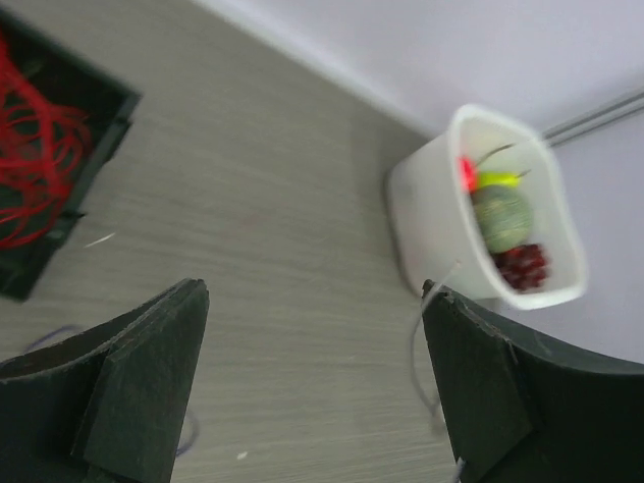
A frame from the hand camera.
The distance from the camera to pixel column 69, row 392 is 2.7 in.
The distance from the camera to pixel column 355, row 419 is 18.6 in.
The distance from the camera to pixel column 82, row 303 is 13.0 in.
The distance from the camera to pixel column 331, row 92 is 24.1 in.
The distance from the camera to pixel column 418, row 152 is 23.1 in.
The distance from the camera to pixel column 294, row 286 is 18.6 in.
